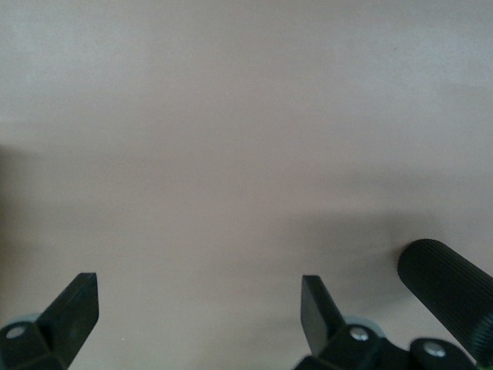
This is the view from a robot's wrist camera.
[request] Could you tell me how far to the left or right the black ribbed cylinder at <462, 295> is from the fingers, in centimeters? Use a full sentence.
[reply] To be in line with the black ribbed cylinder at <462, 295>, the fingertips should slide 31.6 centimeters to the right.
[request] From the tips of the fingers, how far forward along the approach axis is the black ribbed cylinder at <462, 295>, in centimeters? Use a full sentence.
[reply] Only counting the approach direction, the black ribbed cylinder at <462, 295> is forward of the fingertip plane by 25.8 centimeters.
